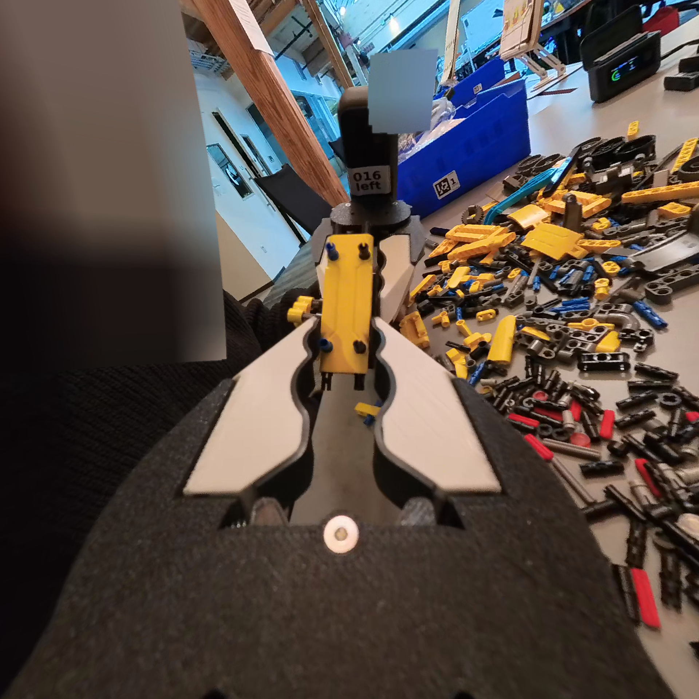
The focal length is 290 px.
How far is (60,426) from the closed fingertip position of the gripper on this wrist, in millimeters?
182

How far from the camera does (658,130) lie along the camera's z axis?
327 mm

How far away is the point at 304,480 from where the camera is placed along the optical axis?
7.4 centimetres

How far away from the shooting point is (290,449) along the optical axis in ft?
0.236

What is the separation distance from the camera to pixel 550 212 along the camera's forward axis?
1.016ft

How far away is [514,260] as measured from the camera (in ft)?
0.909

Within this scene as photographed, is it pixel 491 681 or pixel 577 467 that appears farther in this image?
pixel 577 467

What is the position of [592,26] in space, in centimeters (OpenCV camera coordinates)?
(250.3, -333.6, 302.5)

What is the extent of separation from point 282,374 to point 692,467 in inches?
6.75

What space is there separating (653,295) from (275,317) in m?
0.370

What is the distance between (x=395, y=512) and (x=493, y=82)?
7.302ft

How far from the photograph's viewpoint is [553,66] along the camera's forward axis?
98.1cm

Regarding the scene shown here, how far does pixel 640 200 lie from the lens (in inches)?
9.46

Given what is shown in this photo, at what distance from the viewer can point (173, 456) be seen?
0.070 metres

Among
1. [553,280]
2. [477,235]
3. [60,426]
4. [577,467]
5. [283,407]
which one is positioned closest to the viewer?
[283,407]

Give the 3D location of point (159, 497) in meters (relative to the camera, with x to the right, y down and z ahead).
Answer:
(-0.040, 0.031, 0.062)

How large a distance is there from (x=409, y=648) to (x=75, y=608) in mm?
52

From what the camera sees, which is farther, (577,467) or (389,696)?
(577,467)

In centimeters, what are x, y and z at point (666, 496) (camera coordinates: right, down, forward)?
(12.4, 5.8, 11.5)

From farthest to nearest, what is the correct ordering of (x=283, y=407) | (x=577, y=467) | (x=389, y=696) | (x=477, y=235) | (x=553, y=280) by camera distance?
(x=477, y=235) → (x=553, y=280) → (x=577, y=467) → (x=283, y=407) → (x=389, y=696)

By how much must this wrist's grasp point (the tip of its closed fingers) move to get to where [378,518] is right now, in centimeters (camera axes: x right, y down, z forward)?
(1.8, 11.7, 2.6)

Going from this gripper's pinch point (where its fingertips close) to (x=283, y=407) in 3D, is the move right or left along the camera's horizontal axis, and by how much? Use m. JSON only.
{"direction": "left", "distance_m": 0.019}

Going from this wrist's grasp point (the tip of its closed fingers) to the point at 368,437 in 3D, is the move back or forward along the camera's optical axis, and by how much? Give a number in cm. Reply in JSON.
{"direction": "forward", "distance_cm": 7.8}

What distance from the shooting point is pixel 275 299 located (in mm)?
3886

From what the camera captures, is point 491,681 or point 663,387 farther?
point 663,387

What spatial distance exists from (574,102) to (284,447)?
83.0cm

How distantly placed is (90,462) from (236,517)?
7.42 inches
